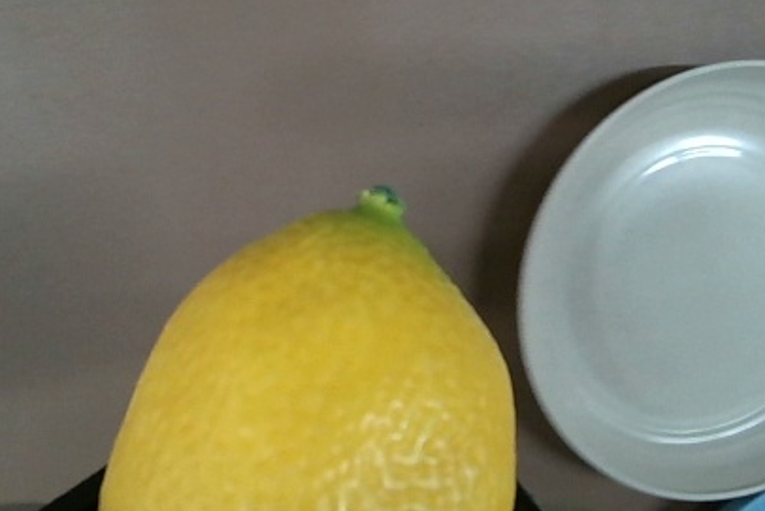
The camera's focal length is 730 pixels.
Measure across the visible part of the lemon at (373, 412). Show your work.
True size ≈ 5.8 cm
Endpoints: (127, 412), (513, 412)
Size in pixels = 513 - 127 = 386 px
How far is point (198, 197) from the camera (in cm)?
29.8
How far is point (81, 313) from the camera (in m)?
0.297
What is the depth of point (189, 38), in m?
0.289
